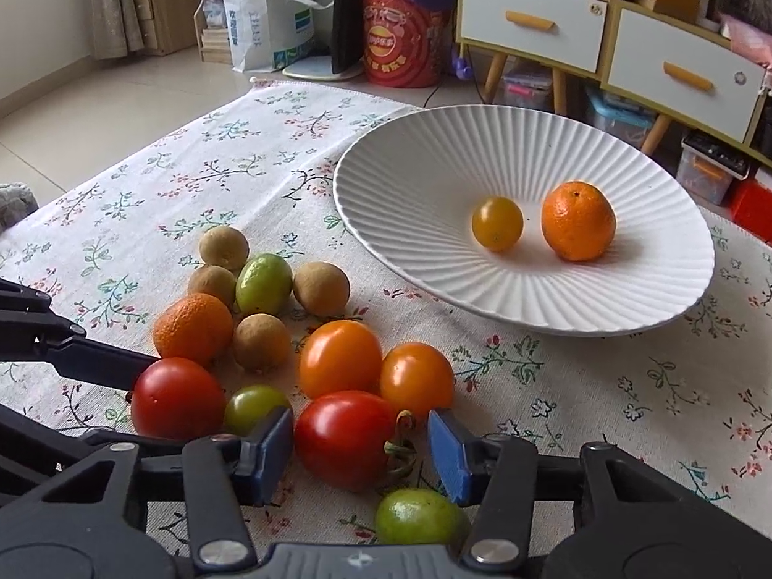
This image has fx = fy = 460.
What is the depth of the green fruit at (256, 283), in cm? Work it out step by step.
Actual size ≈ 2.6 cm
Endpoints: (237, 283), (291, 285)
Size in the image = sqrt((291 - 237)^2 + (285 - 283)^2) = 54 px
Distance = focal length * actual size / size in the image = 460 * 2.6 / 54 = 22.1 cm
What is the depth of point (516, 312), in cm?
16.7
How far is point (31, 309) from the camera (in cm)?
15.4
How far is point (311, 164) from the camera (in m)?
0.307
